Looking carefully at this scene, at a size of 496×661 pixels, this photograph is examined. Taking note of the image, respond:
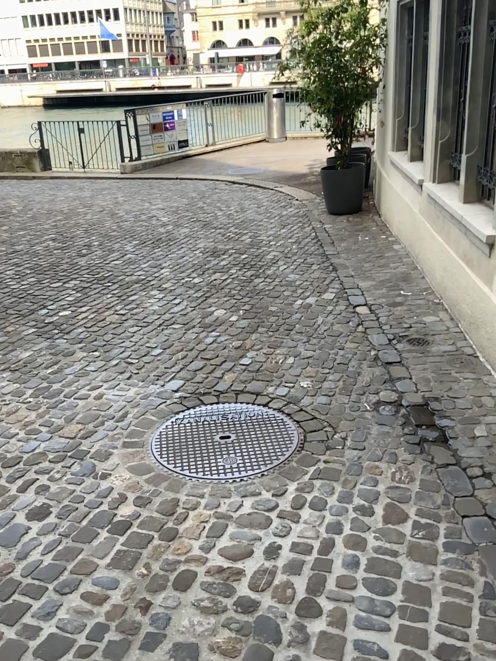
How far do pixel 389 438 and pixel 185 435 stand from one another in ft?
3.12

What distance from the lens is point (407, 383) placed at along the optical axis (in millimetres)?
3496

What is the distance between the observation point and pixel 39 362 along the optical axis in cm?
395

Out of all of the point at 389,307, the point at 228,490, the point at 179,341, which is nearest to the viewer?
the point at 228,490

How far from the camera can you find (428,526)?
92.5 inches

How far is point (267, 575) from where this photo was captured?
213cm

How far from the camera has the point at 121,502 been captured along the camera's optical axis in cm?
255

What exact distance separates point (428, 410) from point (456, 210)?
1.90 m

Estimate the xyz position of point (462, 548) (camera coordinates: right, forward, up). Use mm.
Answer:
(748, 2237, -759)

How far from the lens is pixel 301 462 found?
9.18 feet

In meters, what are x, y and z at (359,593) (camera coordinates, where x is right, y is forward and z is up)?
(0.35, 2.04, -0.84)

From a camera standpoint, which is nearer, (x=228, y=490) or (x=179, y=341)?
(x=228, y=490)

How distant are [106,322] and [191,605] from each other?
2820 mm

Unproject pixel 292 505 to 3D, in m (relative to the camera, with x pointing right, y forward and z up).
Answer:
(0.17, 2.51, -0.68)

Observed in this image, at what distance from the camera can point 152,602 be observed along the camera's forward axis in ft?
6.63

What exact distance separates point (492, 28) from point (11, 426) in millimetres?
3756

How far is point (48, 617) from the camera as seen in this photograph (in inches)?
77.5

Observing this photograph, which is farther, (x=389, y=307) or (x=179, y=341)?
(x=389, y=307)

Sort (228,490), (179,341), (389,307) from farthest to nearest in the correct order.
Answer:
(389,307) → (179,341) → (228,490)

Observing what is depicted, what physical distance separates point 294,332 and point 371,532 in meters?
2.09

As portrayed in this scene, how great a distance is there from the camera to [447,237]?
4511 mm

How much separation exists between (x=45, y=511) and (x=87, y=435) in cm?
60
